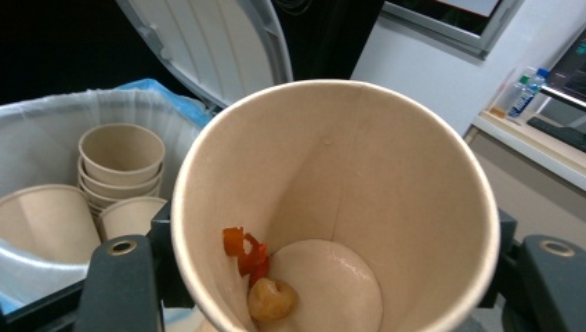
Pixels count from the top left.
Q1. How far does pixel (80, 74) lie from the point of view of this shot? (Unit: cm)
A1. About 62.9cm.

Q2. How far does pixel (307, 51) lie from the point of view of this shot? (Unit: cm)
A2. About 137.0cm.

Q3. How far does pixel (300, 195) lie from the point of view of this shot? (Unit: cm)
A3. About 14.0cm.

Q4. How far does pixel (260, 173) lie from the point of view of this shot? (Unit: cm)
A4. About 11.1cm.

